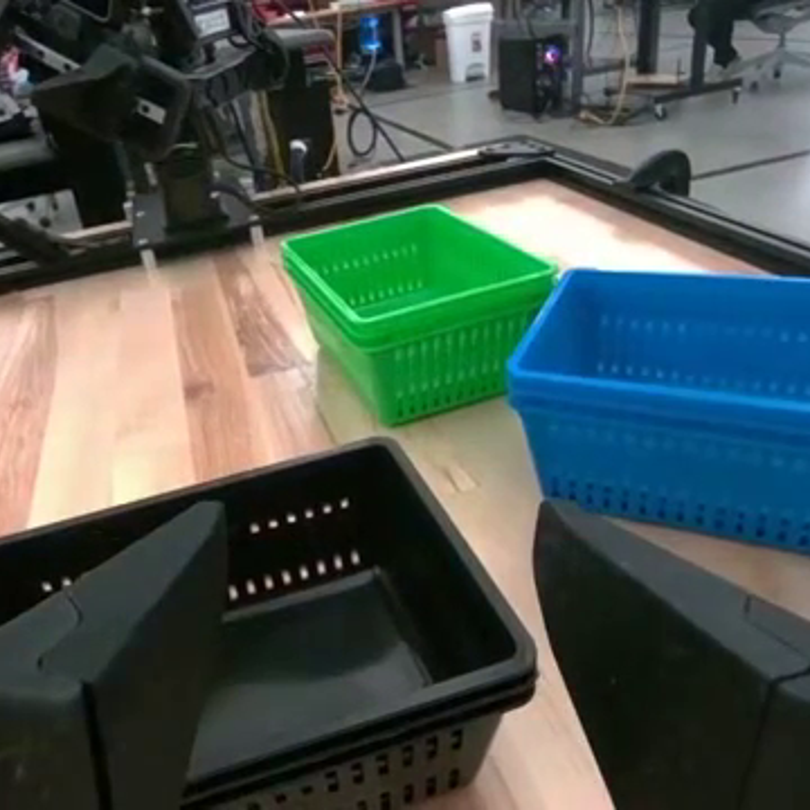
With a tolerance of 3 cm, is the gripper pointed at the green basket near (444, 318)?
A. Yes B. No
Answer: B
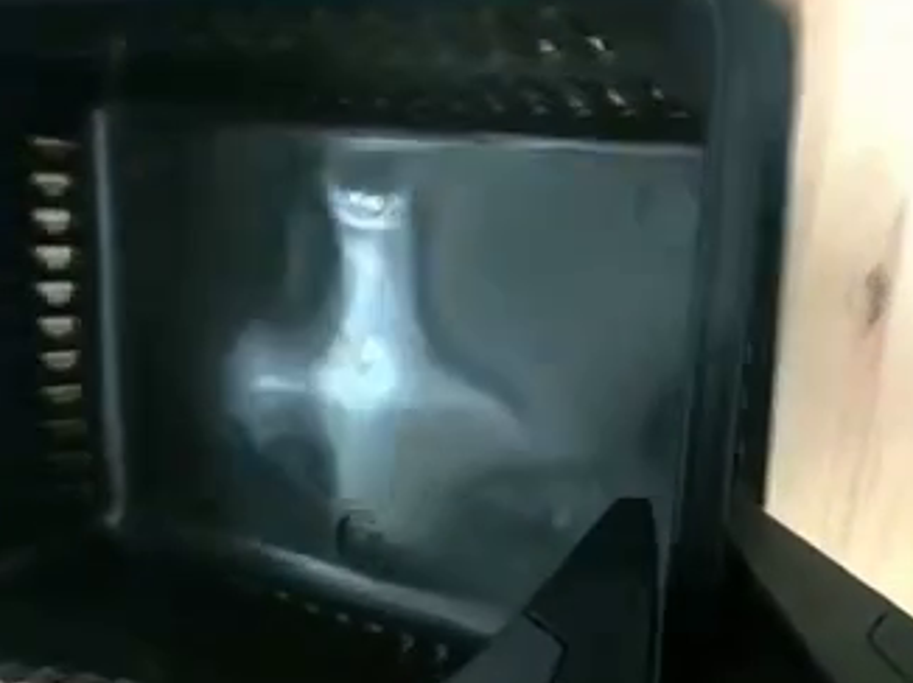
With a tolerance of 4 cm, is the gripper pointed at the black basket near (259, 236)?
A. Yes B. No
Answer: B
